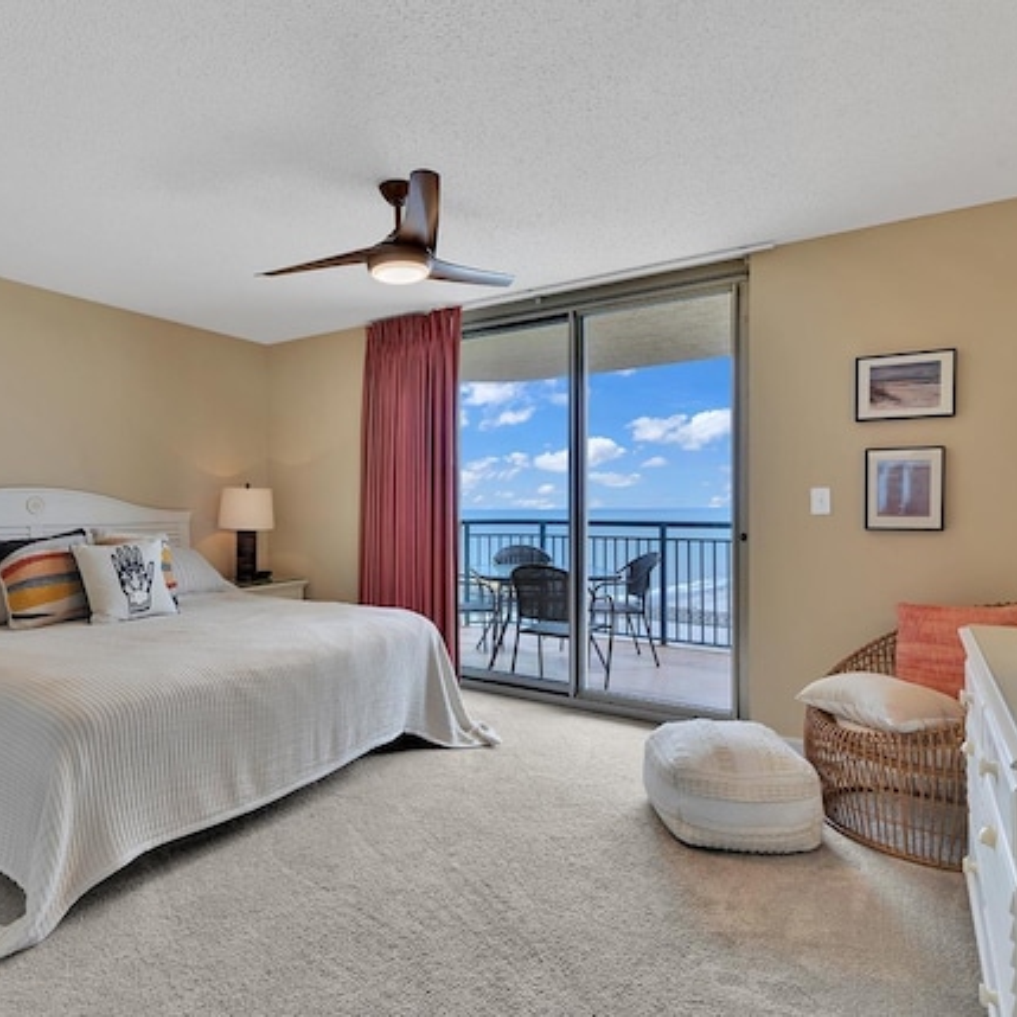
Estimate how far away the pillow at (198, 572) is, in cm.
396.5
